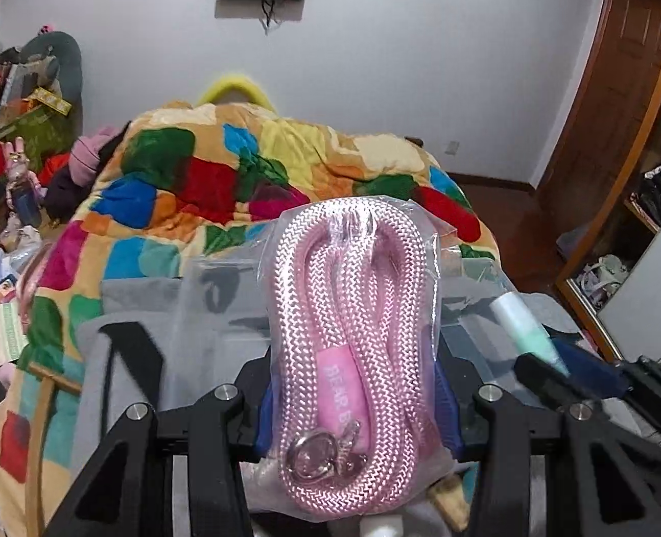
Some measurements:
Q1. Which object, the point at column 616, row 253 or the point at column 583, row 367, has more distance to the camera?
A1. The point at column 616, row 253

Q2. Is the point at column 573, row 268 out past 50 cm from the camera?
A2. Yep

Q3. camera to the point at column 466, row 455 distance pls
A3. 6.2 cm

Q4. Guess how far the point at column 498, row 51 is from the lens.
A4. 131.3 cm

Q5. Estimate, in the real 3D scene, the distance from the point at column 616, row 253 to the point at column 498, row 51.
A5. 134.1 cm

